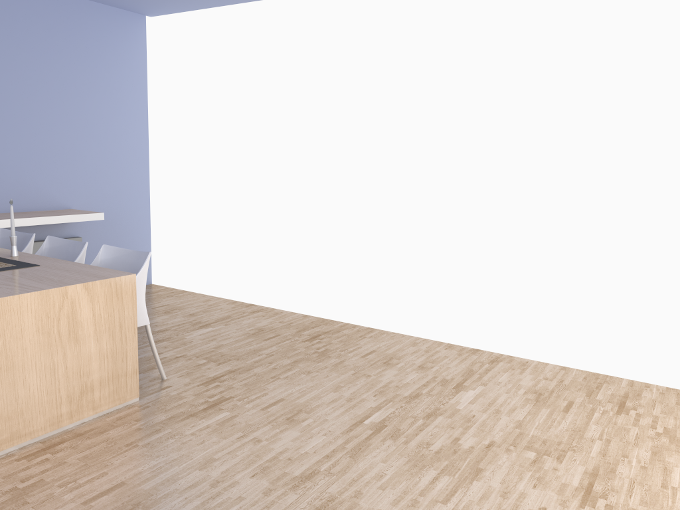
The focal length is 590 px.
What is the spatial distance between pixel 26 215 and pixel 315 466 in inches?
135

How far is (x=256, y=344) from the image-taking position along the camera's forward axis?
4303 mm

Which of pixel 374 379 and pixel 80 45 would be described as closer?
pixel 374 379

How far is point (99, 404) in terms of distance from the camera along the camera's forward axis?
10.0 ft

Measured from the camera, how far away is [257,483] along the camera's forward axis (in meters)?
2.48

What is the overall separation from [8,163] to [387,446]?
3937 mm

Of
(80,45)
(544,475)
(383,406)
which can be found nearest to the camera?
(544,475)

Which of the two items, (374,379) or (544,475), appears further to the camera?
(374,379)

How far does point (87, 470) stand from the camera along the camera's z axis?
2540 millimetres

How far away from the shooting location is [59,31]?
5071 millimetres

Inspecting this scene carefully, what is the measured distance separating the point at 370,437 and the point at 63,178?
3850mm

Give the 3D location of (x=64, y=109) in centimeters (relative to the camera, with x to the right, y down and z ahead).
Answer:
(-243, -128, 519)

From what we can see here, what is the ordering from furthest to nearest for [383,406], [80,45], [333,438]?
1. [80,45]
2. [383,406]
3. [333,438]

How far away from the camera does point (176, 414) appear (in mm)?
3118

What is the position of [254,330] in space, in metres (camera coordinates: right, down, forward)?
(-0.68, 0.60, 4.66)

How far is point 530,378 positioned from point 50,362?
280cm

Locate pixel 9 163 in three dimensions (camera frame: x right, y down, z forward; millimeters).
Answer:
(-2714, -756, 4838)

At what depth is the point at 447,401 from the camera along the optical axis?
339 cm

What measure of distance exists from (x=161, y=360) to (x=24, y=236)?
1393 mm

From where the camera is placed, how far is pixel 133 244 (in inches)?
235

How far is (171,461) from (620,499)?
1.93m

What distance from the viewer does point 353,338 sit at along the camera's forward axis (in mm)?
4532

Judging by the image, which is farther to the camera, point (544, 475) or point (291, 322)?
point (291, 322)
